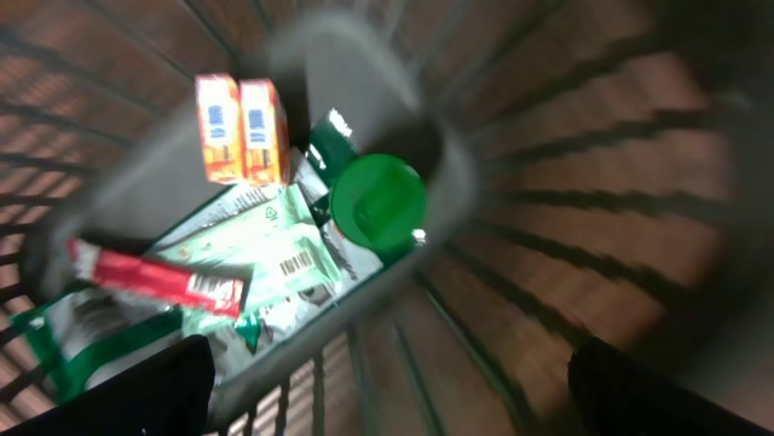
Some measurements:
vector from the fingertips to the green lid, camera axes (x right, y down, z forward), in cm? [-0.7, -4.9, 19.3]
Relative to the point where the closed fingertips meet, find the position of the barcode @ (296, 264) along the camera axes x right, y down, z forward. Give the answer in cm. [-7.8, 0.5, 23.8]
